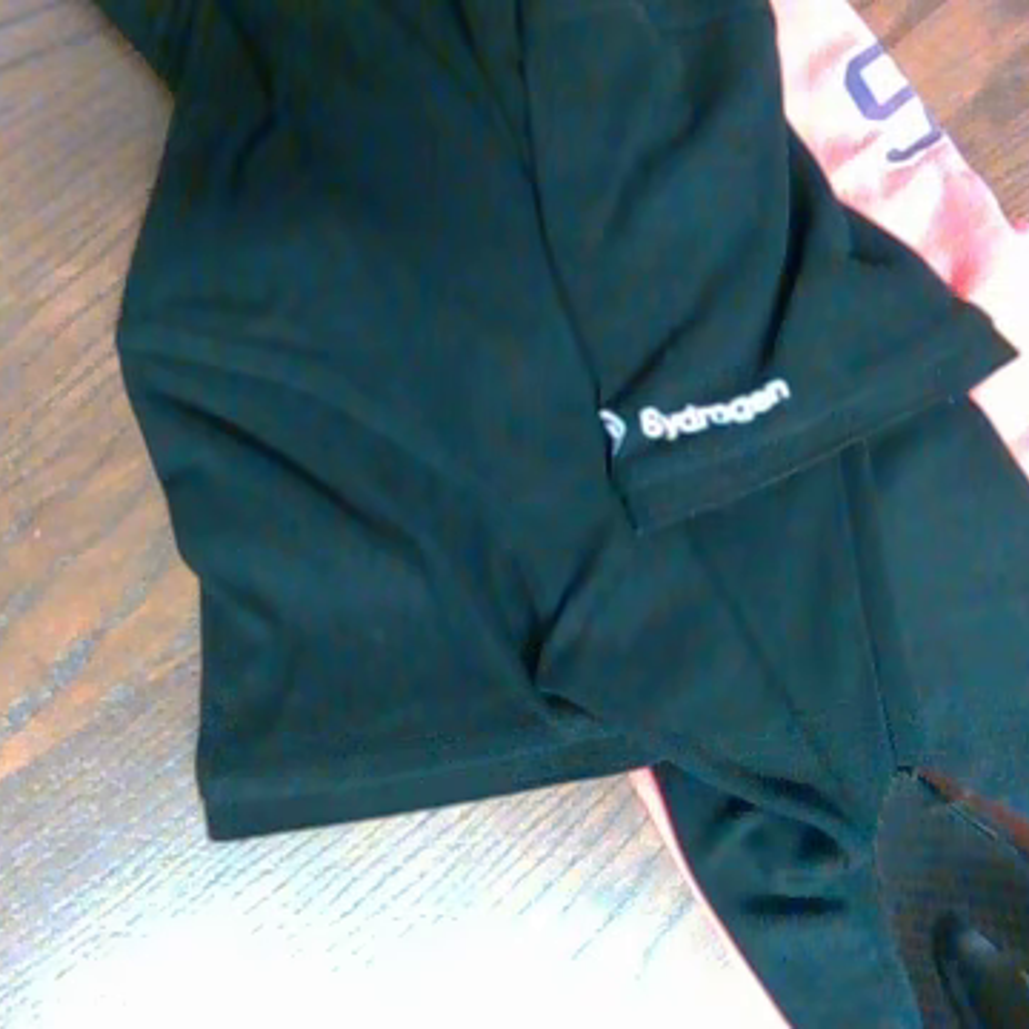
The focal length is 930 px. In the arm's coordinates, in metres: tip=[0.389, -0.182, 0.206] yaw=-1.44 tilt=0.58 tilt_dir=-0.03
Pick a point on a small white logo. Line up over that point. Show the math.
Small white logo: pixel (664, 427)
Spot straight below the gripper: (349, 709)
Offset right in the picture ≈ 0.100 m
Offset up in the picture ≈ 0.092 m
Picture right, in the arm's axes = (cos(yaw), sin(yaw)) = (cos(-1.44), sin(-1.44)) = (0.130, -0.991)
Picture up, in the arm's axes = (-sin(yaw), cos(yaw)) = (0.991, 0.130)
Move = offset right × picture right + offset up × picture up = 0.100 × (0.130, -0.991) + 0.092 × (0.991, 0.130) = (0.104, -0.087) m
New position = tip + move = (0.389, -0.182) + (0.104, -0.087) = (0.493, -0.269) m
Distance to move = √(0.104² + (-0.087)²) = 0.136 m
Lined up before the move (within 0.02 m)? 0.136 ≥ 0.02, so no
